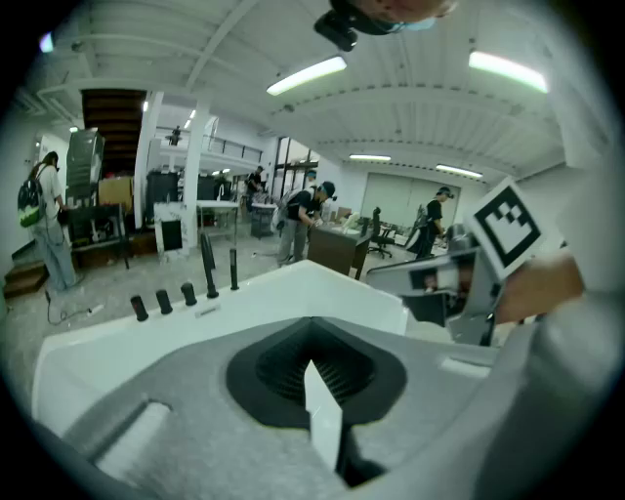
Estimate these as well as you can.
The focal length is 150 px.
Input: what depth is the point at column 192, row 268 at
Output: 1.89m or so.
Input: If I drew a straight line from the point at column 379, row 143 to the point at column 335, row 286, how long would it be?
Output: It's about 4.05m.
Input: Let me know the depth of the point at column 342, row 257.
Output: 1.26m or so.
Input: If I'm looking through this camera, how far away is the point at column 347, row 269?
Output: 1.27m or so.
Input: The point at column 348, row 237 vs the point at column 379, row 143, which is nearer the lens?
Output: I'd say the point at column 348, row 237.
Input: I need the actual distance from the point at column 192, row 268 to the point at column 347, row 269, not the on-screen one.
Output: It comes to 2.24m.
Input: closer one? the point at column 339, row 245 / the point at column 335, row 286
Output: That would be the point at column 335, row 286.
